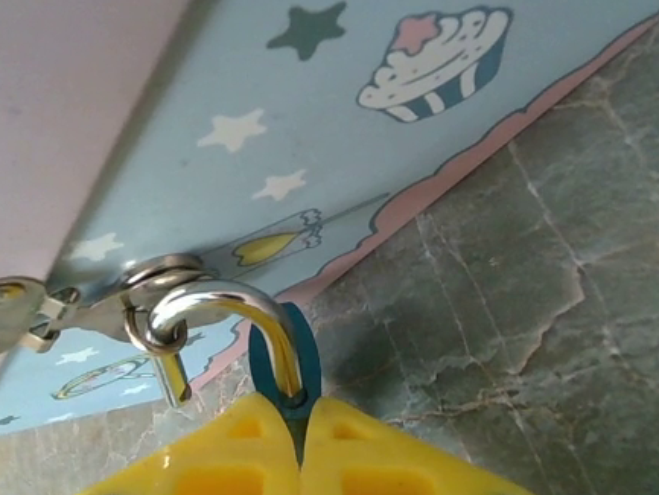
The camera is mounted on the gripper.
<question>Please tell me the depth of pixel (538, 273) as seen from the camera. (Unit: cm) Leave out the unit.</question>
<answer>9</answer>
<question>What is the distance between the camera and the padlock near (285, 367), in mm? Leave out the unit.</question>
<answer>96</answer>
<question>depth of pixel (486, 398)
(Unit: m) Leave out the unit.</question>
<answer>0.09</answer>
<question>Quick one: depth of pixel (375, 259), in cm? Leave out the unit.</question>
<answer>11</answer>
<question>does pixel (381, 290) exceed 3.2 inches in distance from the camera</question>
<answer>yes</answer>
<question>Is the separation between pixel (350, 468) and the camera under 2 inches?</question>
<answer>no</answer>
